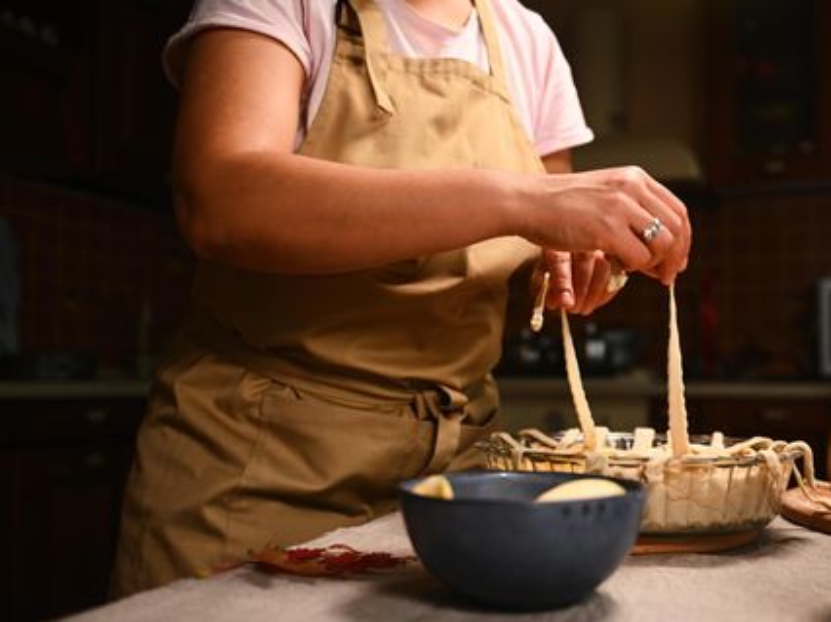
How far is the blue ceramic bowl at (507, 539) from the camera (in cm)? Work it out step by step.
Endpoints: (401, 512), (640, 521)
Real size ≈ 12.7 cm
Size in pixels = √((640 − 401)² + (521 − 512)²) = 239 px
Focal length ≈ 910 px
Distance = focal length × real size / size in pixels = 910 × 12.7 / 239 = 48.4 cm
